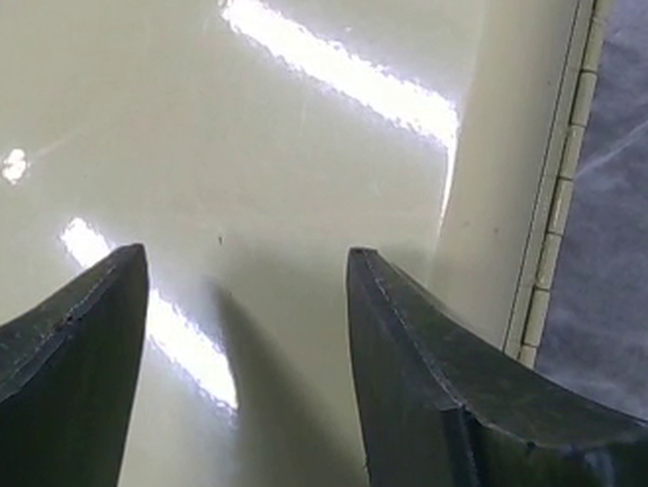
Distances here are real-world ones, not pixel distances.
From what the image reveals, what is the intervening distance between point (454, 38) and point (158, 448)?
10.5cm

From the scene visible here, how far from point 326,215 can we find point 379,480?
60mm

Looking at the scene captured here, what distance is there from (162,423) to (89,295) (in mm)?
60

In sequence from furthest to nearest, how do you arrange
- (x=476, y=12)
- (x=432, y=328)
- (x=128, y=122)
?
1. (x=128, y=122)
2. (x=476, y=12)
3. (x=432, y=328)

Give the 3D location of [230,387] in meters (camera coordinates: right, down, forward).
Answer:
(-0.020, 0.030, 0.163)

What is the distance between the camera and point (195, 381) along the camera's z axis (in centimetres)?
16.5

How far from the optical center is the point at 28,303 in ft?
0.592

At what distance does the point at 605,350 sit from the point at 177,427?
0.225m

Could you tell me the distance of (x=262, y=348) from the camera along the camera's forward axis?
0.529ft

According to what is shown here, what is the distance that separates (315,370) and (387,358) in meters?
0.055

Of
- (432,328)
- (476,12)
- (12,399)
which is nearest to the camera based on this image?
(12,399)

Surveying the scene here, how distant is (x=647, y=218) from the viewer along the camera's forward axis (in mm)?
335

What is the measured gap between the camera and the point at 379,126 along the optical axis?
6.17 inches

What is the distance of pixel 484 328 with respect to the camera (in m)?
0.155

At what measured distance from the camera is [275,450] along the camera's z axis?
15.9cm

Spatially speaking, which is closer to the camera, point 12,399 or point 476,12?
point 12,399

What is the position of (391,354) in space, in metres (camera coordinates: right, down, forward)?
(0.008, 0.014, 0.100)

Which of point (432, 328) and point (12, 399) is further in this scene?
point (432, 328)

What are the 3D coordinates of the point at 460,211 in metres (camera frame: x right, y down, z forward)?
(0.026, -0.006, 0.152)

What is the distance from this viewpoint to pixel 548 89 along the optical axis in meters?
0.158

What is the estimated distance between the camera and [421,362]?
92mm

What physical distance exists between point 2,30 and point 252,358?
0.108m

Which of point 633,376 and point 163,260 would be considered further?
point 633,376
